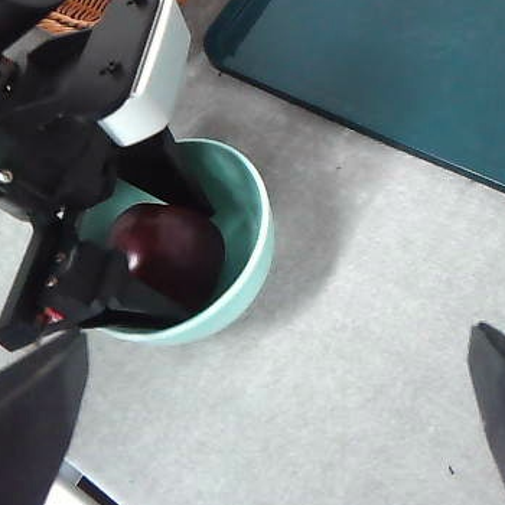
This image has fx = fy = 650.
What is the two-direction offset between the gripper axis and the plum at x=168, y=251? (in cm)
It's 5.6 centimetres left and 7.4 centimetres down in the gripper's frame.

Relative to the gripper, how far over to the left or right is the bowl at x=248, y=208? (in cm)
That's 1.7 centimetres left.

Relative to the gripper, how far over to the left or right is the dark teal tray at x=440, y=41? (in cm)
That's 10.7 centimetres right.

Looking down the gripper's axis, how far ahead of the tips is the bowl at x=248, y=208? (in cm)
Approx. 23.6 centimetres.

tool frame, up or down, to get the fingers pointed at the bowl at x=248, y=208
Move the gripper down.

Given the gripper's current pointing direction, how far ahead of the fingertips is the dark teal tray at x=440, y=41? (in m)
I'd say 0.333 metres.

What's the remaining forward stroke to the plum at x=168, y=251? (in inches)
Looks like 7.4 inches.

